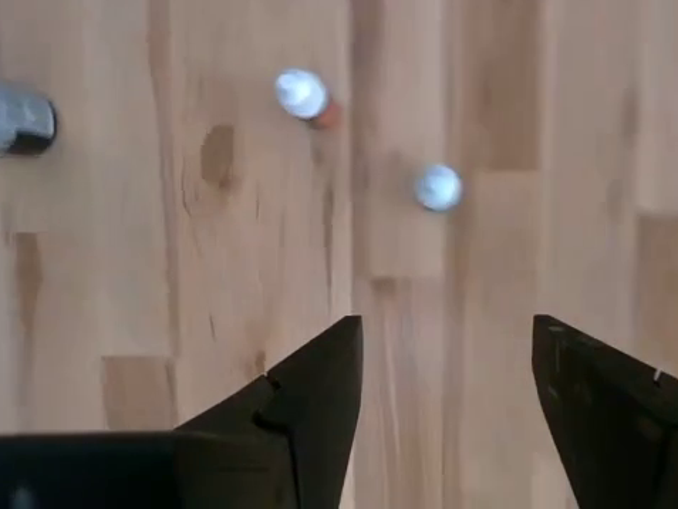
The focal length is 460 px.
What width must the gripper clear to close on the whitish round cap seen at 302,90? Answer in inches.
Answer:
0.9in
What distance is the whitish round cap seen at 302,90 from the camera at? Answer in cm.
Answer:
17.5cm
